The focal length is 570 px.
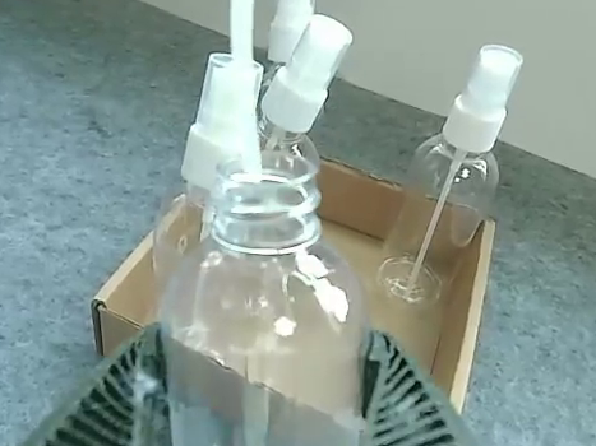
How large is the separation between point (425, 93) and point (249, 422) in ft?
1.348

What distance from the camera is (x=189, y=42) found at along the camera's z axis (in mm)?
506

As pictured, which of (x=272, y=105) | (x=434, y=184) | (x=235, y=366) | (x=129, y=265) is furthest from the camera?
(x=434, y=184)

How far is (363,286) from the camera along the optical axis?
321 millimetres

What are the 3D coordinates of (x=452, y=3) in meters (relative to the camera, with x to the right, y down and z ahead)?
(0.113, -0.161, 0.431)

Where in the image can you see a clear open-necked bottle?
(259, 298)

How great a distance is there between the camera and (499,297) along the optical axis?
0.334 meters

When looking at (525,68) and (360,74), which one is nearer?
(525,68)

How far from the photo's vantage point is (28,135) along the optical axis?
1.217 ft

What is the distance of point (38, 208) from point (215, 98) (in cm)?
19.1

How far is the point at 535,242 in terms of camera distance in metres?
0.378

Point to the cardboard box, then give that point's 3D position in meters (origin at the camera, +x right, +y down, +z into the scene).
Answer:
(463, 309), at (0.079, 0.041, 0.279)

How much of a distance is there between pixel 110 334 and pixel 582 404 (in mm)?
228

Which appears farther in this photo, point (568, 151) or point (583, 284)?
point (568, 151)

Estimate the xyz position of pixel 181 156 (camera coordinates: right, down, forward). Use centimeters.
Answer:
(-7.8, -4.5, 38.2)

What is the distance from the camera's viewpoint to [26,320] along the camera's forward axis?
0.267m

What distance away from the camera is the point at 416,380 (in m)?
0.105

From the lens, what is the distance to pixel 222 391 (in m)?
0.106

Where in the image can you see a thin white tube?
(246, 56)

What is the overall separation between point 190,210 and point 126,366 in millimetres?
95
